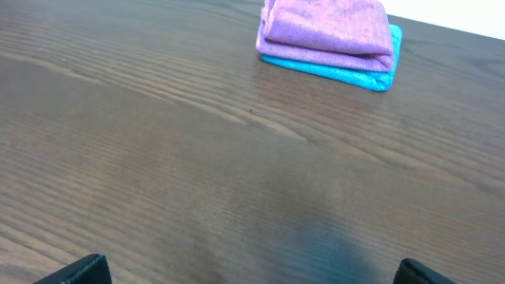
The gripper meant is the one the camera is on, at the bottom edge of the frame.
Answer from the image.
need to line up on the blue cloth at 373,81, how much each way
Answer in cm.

Right 14.2 cm; up 0.1 cm.

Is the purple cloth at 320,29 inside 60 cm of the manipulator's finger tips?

Yes.

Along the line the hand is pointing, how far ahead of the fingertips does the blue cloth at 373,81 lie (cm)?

28.8 cm.

